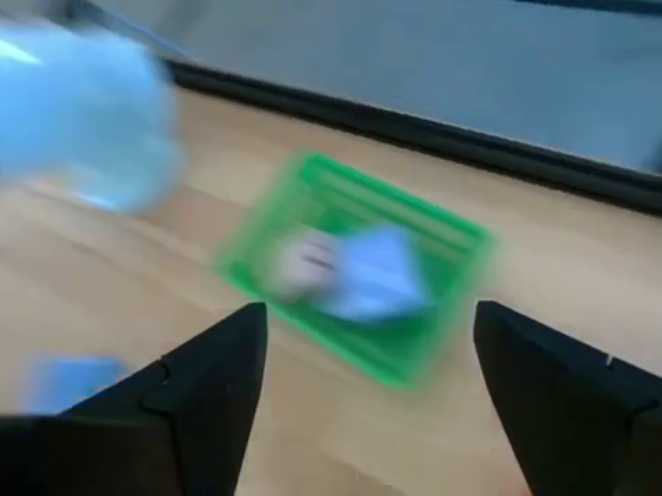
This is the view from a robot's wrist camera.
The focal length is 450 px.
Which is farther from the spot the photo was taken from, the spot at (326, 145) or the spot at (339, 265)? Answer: The more distant is the spot at (326, 145).
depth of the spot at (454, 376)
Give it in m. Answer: About 0.300 m from the camera.
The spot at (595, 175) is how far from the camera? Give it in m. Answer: It's roughly 0.318 m from the lens.
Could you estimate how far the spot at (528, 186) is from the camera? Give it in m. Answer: That's 0.343 m.
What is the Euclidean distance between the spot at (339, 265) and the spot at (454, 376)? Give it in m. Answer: roughly 0.108 m
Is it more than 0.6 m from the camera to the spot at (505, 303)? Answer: No
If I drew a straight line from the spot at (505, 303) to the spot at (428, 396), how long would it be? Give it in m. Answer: They're about 0.084 m apart.
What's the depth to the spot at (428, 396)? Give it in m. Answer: The camera is 0.298 m from the spot at (428, 396).
